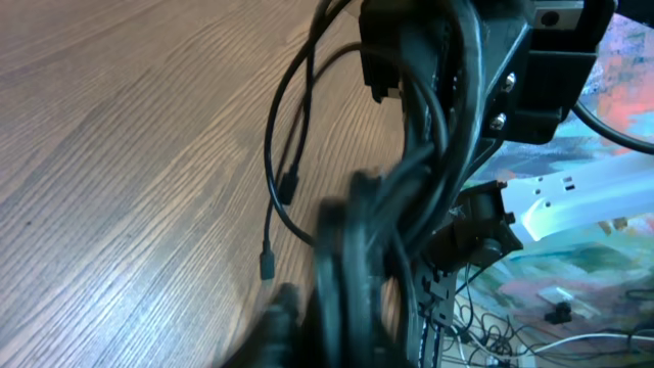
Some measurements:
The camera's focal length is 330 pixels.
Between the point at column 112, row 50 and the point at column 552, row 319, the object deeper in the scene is the point at column 552, row 319.
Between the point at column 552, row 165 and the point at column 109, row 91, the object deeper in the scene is the point at column 552, row 165.
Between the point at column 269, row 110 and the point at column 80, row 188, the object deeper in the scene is the point at column 269, row 110.
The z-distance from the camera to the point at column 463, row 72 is 11.4 cm.
